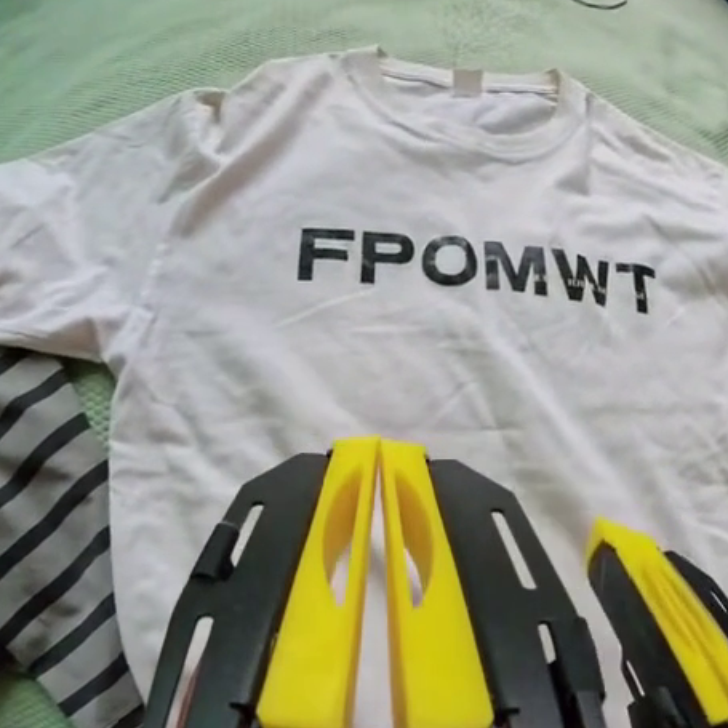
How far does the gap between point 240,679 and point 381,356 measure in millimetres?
273

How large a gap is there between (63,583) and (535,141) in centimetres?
54.7

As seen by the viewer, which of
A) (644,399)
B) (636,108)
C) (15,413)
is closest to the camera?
(15,413)

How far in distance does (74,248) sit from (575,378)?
0.417 meters

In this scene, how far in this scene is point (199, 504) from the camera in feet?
0.931

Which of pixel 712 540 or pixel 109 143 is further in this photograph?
pixel 109 143

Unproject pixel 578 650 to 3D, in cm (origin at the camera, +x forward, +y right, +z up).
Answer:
(6.2, 3.8, -4.8)

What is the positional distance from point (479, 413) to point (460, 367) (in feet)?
0.119

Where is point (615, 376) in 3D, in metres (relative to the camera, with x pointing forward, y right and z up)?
(0.320, 0.195, -0.002)

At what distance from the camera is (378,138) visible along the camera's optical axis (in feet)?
1.281

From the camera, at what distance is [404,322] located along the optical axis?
332mm

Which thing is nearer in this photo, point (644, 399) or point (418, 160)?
point (644, 399)

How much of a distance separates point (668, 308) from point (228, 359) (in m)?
0.363

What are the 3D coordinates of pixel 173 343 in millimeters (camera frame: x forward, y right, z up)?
(319, -139, 20)

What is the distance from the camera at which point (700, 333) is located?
1.092 ft

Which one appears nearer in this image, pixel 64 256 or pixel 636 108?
pixel 64 256

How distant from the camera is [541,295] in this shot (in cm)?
34.1

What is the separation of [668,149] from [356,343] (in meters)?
0.433

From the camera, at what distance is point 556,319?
335mm

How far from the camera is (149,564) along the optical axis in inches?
10.20

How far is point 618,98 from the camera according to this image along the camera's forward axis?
18.16 inches

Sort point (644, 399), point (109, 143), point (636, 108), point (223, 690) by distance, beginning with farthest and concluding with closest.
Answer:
point (636, 108), point (109, 143), point (644, 399), point (223, 690)

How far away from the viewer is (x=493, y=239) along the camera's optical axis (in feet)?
1.176
